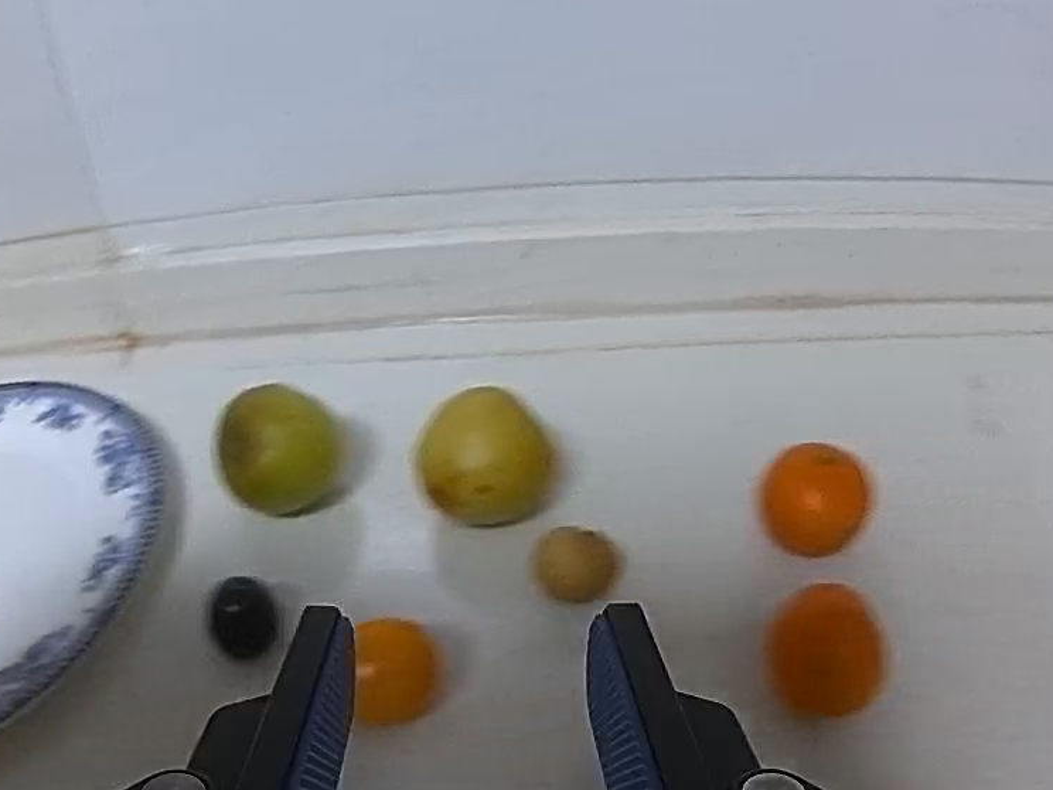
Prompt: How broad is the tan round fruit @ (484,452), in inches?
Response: Around 1.8 inches, I'd say.

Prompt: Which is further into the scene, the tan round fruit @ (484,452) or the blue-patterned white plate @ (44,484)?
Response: The blue-patterned white plate is further away.

